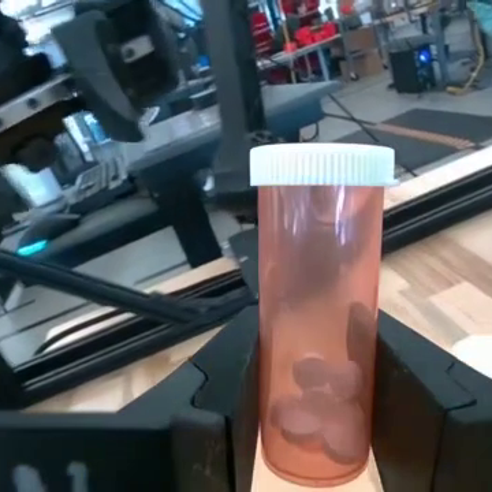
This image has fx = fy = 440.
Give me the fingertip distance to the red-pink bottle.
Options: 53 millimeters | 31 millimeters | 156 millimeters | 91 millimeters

31 millimeters

